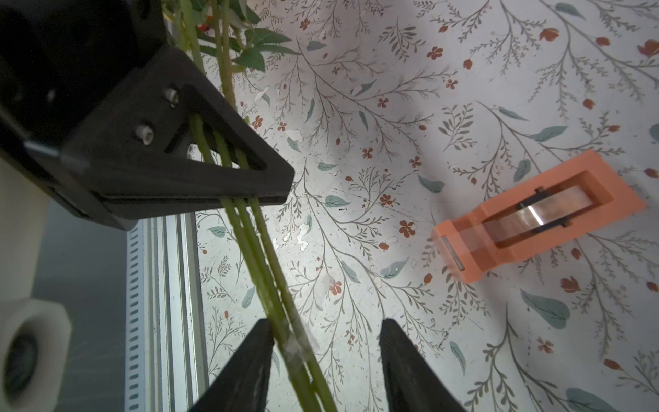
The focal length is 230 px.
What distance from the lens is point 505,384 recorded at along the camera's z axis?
186 millimetres

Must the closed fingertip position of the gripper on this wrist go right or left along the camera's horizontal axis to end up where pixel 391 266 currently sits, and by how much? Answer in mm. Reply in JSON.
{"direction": "right", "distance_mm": 66}

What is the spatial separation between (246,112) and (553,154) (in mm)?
378

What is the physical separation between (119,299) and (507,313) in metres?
0.522

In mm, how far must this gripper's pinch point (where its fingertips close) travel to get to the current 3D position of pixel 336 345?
167

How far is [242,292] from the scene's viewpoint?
0.290 meters

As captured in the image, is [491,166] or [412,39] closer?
[491,166]

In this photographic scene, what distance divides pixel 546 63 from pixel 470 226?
7.20 inches

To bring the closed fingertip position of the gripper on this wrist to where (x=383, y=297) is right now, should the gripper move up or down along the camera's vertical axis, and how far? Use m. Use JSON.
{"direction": "down", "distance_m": 0.039}

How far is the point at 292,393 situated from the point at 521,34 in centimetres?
43.0

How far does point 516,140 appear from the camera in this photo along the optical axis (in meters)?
0.223

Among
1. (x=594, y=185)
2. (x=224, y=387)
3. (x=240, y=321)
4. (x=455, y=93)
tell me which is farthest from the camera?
(x=240, y=321)

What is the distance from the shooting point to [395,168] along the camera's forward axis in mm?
259

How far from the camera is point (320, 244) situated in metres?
0.269

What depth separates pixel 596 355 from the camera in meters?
0.172

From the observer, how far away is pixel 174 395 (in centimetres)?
29.1

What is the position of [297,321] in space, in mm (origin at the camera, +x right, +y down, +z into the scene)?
(-13, 48, 99)

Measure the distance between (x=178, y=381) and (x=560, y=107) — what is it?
0.513 metres

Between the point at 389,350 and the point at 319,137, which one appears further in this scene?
the point at 319,137

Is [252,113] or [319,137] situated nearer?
[319,137]

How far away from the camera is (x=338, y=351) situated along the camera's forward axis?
9.27 inches

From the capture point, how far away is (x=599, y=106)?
0.206 meters

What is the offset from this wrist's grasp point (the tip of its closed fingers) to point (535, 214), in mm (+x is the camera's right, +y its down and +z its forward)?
(134, -43, 53)

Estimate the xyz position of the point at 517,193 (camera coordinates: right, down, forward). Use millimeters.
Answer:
(137, -6, 165)

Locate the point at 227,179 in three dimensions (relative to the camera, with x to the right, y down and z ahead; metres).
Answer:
(-0.044, -0.009, 0.102)

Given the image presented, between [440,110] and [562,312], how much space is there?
20.2 centimetres

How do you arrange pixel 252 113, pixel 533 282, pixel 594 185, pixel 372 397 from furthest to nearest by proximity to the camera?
pixel 252 113
pixel 372 397
pixel 533 282
pixel 594 185
